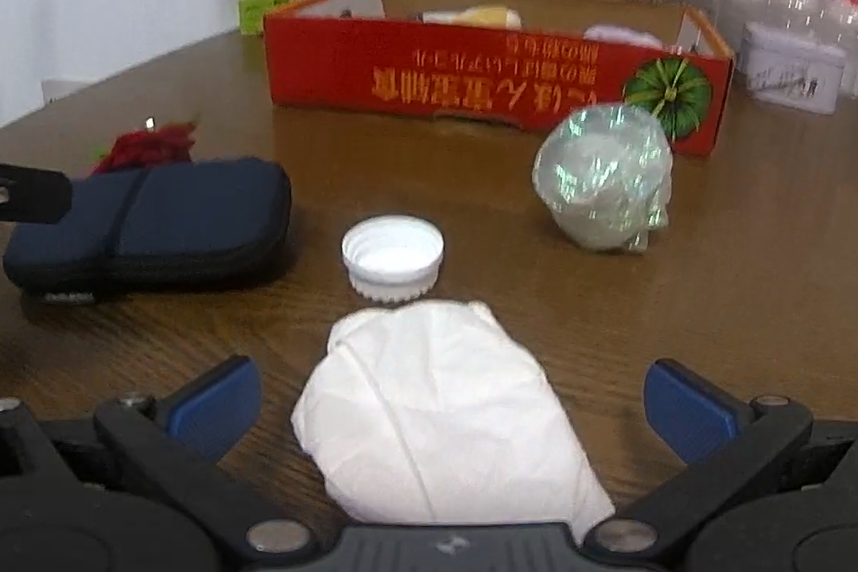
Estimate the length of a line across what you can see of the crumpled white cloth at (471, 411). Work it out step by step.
Actual size ≈ 8.2 cm
Edge pixels: (298, 399), (568, 418)
Size in the image = sqrt((568 - 298)^2 + (418 - 399)^2) = 271 px
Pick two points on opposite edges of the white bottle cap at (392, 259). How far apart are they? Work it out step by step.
Actual size ≈ 4.0 cm
Edge pixels: (342, 259), (443, 259)
Size in the image = 443 - 342 = 101 px
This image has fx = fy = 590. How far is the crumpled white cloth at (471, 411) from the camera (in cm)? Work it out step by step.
Distance from the camera = focal length * actual size / size in the image = 590 * 8.2 / 271 = 17.9 cm
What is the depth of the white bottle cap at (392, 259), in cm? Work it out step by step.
Distance from the camera = focal length * actual size / size in the image = 590 * 4.0 / 101 = 23.4 cm
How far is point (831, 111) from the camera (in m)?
0.49
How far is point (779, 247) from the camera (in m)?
0.28
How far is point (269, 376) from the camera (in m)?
0.20
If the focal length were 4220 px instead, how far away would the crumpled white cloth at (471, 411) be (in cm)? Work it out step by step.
Distance from the camera = focal length * actual size / size in the image = 4220 * 8.2 / 271 = 127.7 cm
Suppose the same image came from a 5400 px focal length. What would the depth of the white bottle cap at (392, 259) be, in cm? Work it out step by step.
Distance from the camera = focal length * actual size / size in the image = 5400 * 4.0 / 101 = 213.9 cm
